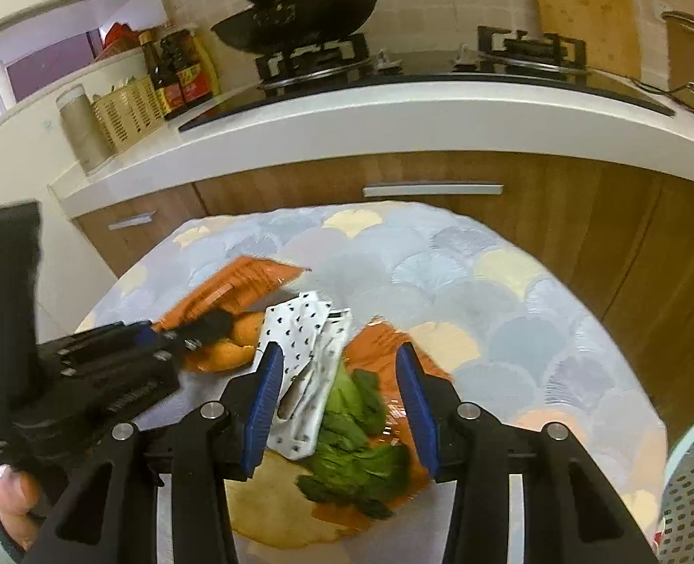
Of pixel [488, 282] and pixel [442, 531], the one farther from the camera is pixel [488, 282].
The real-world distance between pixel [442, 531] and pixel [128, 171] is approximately 51 centimetres.
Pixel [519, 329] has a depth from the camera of 18 centimetres.
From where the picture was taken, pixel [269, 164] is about 31 centimetres away.
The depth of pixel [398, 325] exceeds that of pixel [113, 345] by 6 centimetres.
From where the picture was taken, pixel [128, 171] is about 34 centimetres away.
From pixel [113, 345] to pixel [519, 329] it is 26 centimetres.
